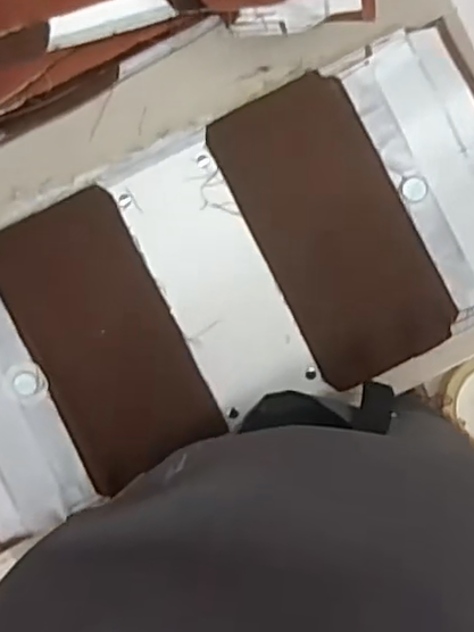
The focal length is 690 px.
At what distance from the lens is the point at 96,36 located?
1.664ft

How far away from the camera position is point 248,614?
0.265 metres

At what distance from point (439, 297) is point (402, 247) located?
0.167 feet

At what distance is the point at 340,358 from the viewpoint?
0.586 meters

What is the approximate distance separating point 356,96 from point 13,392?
38.1cm

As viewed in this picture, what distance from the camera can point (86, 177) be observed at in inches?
22.75

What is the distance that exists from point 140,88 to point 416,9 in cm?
24.1

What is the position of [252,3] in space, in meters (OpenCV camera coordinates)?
(0.011, -0.221, 0.469)

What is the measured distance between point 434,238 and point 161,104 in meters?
0.254

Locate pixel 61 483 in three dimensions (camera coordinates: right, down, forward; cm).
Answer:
(-14.8, 14.1, 59.6)

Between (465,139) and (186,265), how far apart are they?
254mm

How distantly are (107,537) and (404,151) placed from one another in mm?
388

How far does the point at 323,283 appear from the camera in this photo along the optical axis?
0.581 metres

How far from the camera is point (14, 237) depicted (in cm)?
58.3

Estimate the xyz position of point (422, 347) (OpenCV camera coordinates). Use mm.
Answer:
(154, 25, 577)

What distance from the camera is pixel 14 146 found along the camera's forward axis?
22.24 inches

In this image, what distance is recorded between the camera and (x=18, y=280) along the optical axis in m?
0.583

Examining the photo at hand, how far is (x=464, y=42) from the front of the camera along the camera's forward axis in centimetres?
55.5
